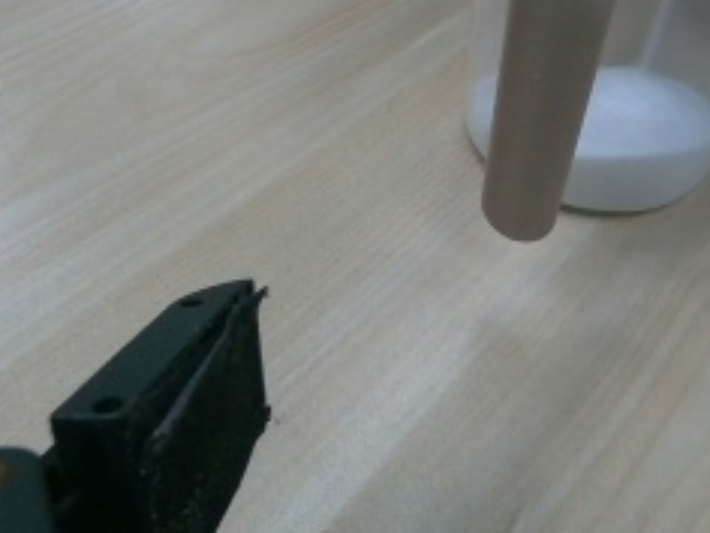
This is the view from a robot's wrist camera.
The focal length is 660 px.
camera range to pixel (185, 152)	20.5 cm
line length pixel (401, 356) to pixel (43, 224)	10.6 cm
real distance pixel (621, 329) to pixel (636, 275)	1.8 cm
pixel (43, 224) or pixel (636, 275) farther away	pixel (43, 224)
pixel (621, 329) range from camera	15.5 cm
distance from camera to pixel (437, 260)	17.3 cm
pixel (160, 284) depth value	17.5 cm
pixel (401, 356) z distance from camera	15.6 cm
